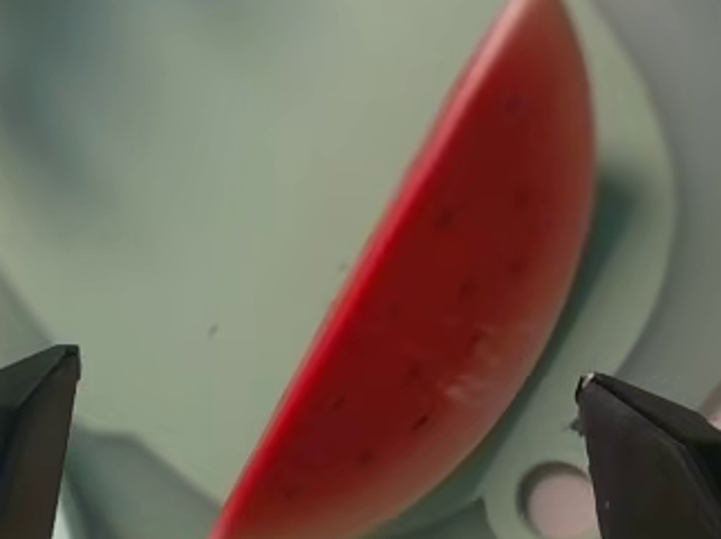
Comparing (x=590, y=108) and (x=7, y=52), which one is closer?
(x=590, y=108)

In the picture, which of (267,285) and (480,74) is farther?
(267,285)

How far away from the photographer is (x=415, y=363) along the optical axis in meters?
0.186

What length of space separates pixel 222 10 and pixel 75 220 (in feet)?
0.256

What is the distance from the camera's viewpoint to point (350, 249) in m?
0.235

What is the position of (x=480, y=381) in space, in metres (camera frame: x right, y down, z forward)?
(0.026, 0.025, 0.200)

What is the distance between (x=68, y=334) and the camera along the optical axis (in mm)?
273

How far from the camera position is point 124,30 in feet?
0.880

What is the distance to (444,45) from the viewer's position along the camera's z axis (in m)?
0.228

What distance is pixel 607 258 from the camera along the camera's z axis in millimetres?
217

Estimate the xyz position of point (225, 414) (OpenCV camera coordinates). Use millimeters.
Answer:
(-38, 41, 243)

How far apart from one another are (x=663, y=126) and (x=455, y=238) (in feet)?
0.219

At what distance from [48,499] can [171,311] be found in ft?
0.492

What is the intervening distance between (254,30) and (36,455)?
175 millimetres

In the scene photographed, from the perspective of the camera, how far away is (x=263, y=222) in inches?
9.58

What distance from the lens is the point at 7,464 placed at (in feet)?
0.287

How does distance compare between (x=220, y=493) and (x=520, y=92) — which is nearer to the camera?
(x=520, y=92)

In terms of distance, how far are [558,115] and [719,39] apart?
0.169 feet

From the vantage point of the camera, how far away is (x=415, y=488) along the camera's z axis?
0.202 meters

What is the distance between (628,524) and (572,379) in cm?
10.8

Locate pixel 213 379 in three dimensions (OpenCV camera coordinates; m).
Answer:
(-0.042, 0.031, 0.247)
